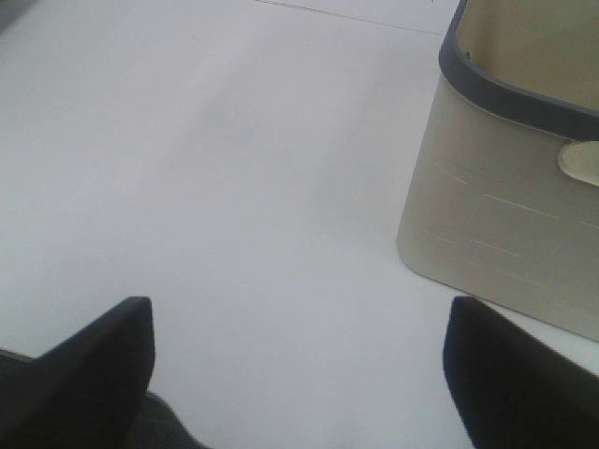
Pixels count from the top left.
[request] depth from camera for the beige bin at <505, 215>
[reply] 318 millimeters
[request] Estimate the distance that separates the point at <284, 309> and the point at <392, 247>.
[reply] 120 millimeters
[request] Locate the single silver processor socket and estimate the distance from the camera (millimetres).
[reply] not in view
